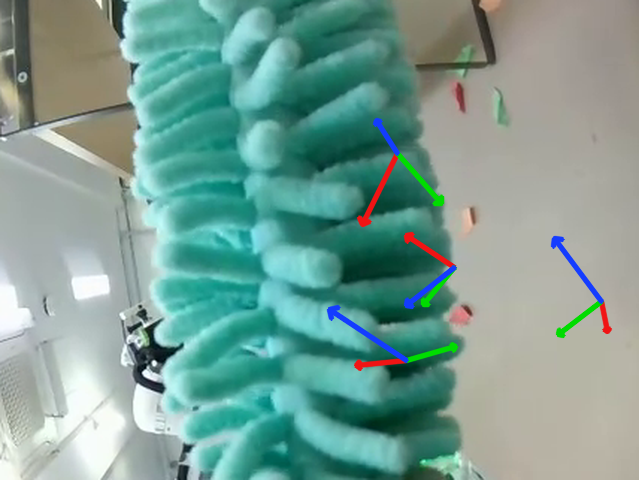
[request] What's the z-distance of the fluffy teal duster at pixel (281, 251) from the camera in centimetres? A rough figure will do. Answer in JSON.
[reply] {"result_cm": 10}
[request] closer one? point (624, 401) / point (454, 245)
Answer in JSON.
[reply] {"result": "point (624, 401)"}
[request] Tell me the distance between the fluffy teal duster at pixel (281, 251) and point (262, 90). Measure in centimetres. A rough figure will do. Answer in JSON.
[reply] {"result_cm": 3}
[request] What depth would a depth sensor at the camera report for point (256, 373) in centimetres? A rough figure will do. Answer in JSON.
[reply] {"result_cm": 10}
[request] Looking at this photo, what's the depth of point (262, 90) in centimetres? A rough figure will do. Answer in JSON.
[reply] {"result_cm": 11}
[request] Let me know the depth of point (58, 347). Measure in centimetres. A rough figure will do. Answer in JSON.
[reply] {"result_cm": 356}
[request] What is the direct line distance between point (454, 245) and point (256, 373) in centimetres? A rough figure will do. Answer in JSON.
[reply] {"result_cm": 43}
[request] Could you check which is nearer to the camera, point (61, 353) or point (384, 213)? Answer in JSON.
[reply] {"result": "point (384, 213)"}
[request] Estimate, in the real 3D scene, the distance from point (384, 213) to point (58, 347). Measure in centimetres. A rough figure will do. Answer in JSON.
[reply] {"result_cm": 403}
